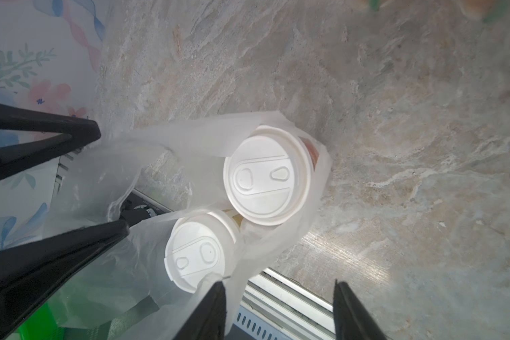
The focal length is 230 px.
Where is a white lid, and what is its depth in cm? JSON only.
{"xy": [268, 168], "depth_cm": 20.1}
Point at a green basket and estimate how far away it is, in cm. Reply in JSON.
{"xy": [41, 334], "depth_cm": 51.1}
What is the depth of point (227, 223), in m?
0.227
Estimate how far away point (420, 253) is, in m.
0.332
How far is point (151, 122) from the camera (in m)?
0.471
